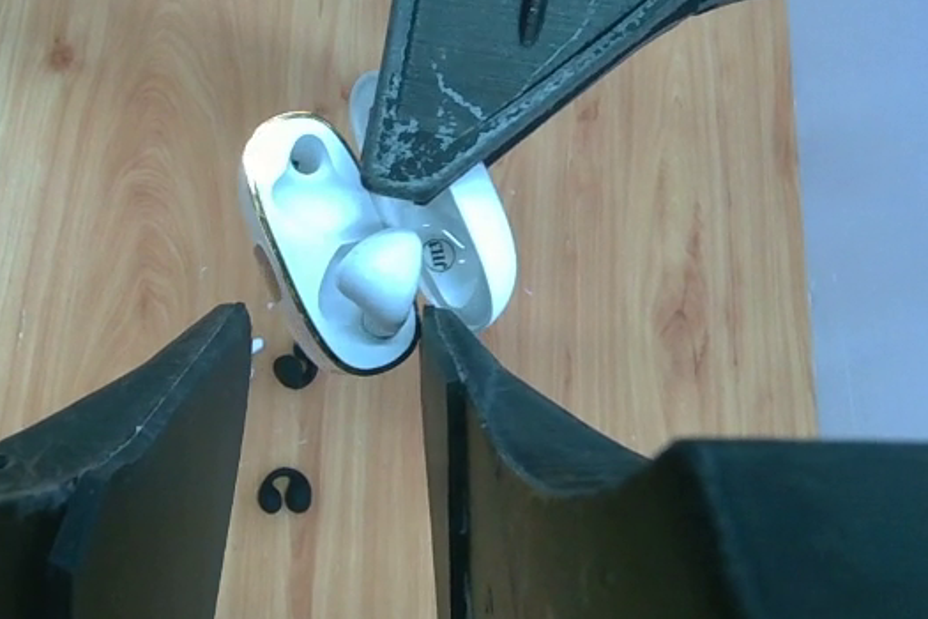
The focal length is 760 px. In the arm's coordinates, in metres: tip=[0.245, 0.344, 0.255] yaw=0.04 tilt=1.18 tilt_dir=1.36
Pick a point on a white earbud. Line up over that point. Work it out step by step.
White earbud: at (379, 271)
Where the gripper would land: (328, 328)
Offset right in the image ≈ -0.001 m
Offset up in the image ≈ 0.007 m
Image right, in the arm's axes = (cos(yaw), sin(yaw)) = (cos(0.04), sin(0.04)) = (0.999, 0.040)
Image up, in the arm's axes = (-sin(yaw), cos(yaw)) = (-0.040, 0.999)
Move = offset right · image right + offset up · image up = -0.001 · (0.999, 0.040) + 0.007 · (-0.040, 0.999) = (-0.001, 0.007) m
Goal = tip + move = (0.245, 0.344) + (-0.001, 0.007) = (0.244, 0.351) m
Length of the move = √((-0.001)² + 0.007²) = 0.007 m
Lined up to begin with (within 0.02 m)? 0.007 < 0.02, so yes
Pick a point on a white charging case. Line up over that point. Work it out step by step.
White charging case: at (311, 209)
Where the gripper would land: (328, 328)
Offset right in the image ≈ -0.007 m
Offset up in the image ≈ 0.021 m
Image right, in the arm's axes = (cos(yaw), sin(yaw)) = (cos(0.04), sin(0.04)) = (0.999, 0.040)
Image up, in the arm's axes = (-sin(yaw), cos(yaw)) = (-0.040, 0.999)
Move = offset right · image right + offset up · image up = -0.007 · (0.999, 0.040) + 0.021 · (-0.040, 0.999) = (-0.008, 0.021) m
Goal = tip + move = (0.245, 0.344) + (-0.008, 0.021) = (0.237, 0.365) m
Length of the move = √((-0.008)² + 0.021²) = 0.022 m
Lined up to begin with (within 0.02 m)? 0.022 ≥ 0.02, so no
